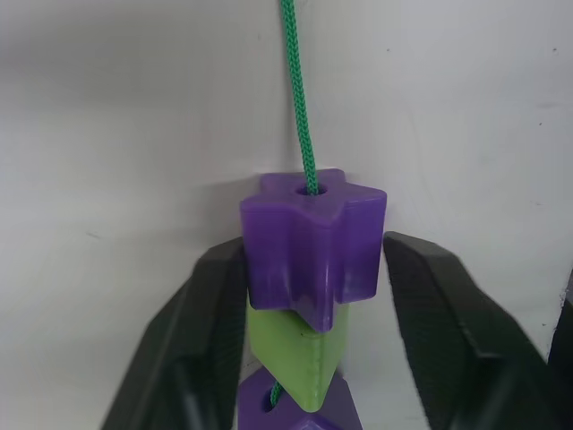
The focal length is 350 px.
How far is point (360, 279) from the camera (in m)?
0.089
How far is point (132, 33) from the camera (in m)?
0.081
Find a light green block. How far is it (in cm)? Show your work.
Position in the image: (299, 356)
Opposite edges: (259, 359), (340, 358)
Span in the image = sqrt((340 - 259)^2 + (359 - 358)^2) = 81 px
Real span: about 2.5 cm
Depth = focal length * real span / span in the image = 350 * 2.5 / 81 = 10.8 cm
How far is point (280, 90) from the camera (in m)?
0.090
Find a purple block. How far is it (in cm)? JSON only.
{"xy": [313, 246], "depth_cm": 7.6}
